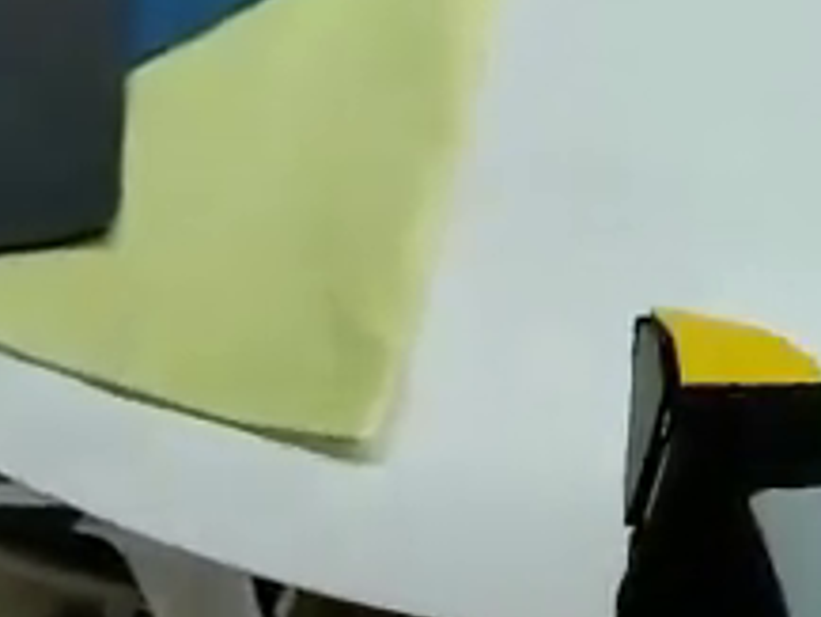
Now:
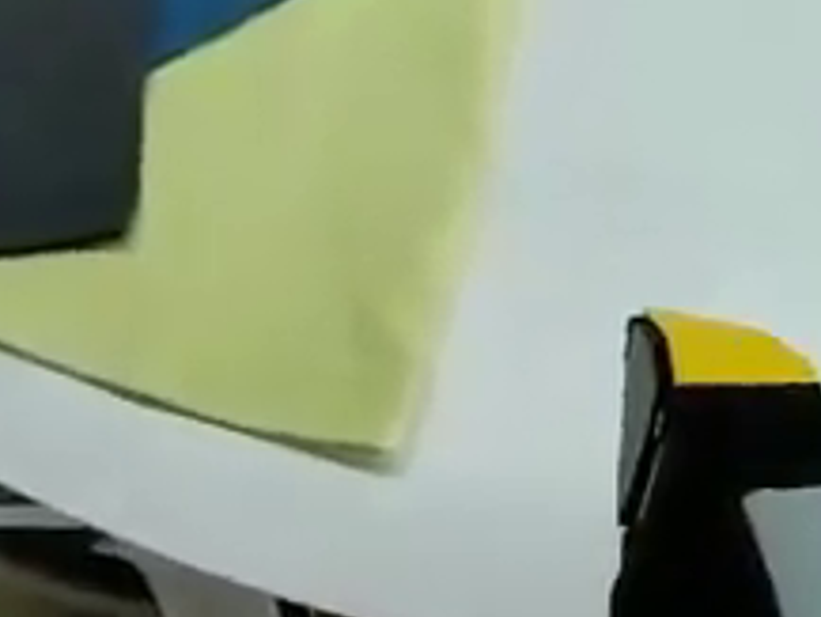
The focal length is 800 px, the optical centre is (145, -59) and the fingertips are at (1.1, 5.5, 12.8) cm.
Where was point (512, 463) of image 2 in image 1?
[493, 453]
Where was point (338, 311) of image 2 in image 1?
[316, 305]
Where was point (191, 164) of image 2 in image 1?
[171, 163]
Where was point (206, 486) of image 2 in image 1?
[195, 478]
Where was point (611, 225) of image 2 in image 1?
[586, 220]
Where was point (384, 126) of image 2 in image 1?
[358, 124]
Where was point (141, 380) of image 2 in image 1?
[127, 375]
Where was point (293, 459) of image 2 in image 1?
[277, 451]
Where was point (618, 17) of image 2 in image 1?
[592, 13]
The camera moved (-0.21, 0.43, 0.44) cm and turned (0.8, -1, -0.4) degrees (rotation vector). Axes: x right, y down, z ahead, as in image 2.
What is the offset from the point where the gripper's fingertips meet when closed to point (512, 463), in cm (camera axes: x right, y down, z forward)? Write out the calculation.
Same point in image 1: (493, 453)
Lens distortion: too large to triangulate
Estimated depth ≈ 13.8 cm
Right of the camera ≈ 8.3 cm
Down from the camera ≈ 11.8 cm
Offset = (right, down, depth) - fingertips = (8.3, 11.8, 13.8) - (1.1, 5.5, 12.8) = (7.2, 6.3, 1.0) cm
Between the fingers? no
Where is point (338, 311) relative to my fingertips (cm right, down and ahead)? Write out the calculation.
Same point in image 1: (316, 305)
Lens distortion: too large to triangulate
Estimated depth ≈ 18.9 cm
Right of the camera ≈ 5.0 cm
Down from the camera ≈ 9.7 cm
Offset = (right, down, depth) - fingertips = (5.0, 9.7, 18.9) - (1.1, 5.5, 12.8) = (3.9, 4.2, 6.1) cm
Between the fingers? no
